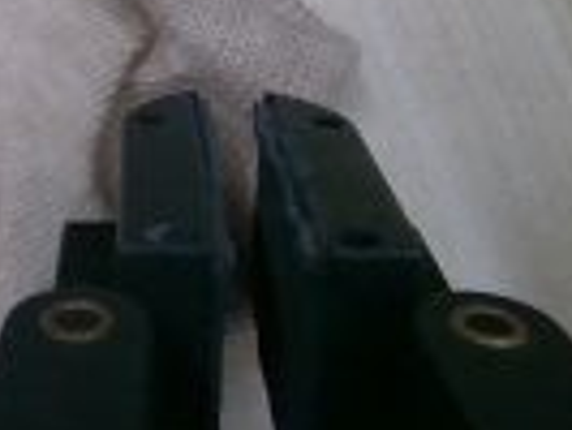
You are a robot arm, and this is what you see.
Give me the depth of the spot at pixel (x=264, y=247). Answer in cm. The spot at pixel (x=264, y=247) lies at roughly 8.8 centimetres from the camera.
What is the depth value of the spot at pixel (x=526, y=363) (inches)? In this image, the depth of the spot at pixel (x=526, y=363) is roughly 2.7 inches.
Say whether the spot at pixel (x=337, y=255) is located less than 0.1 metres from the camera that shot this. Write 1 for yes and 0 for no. 1
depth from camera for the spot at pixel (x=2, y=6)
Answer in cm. The camera is separated from the spot at pixel (x=2, y=6) by 10.9 centimetres.
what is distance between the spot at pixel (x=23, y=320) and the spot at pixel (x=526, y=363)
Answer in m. The Euclidean distance from the spot at pixel (x=23, y=320) to the spot at pixel (x=526, y=363) measures 0.035 metres.
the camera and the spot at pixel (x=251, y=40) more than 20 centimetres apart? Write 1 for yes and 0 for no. 0
